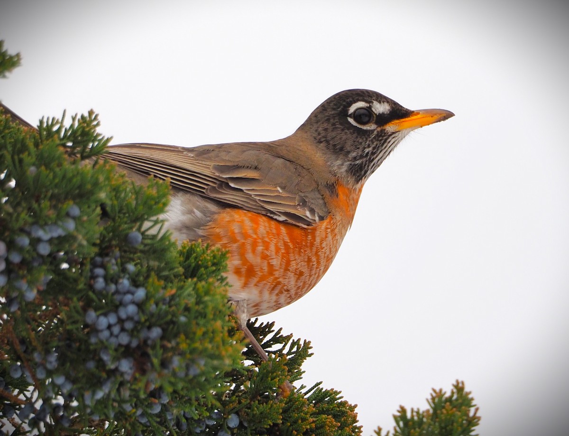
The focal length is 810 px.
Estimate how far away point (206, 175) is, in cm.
27.5
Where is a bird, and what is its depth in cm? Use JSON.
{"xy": [278, 194], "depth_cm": 28.1}
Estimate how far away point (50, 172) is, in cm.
16.8
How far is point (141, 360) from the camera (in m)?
0.17
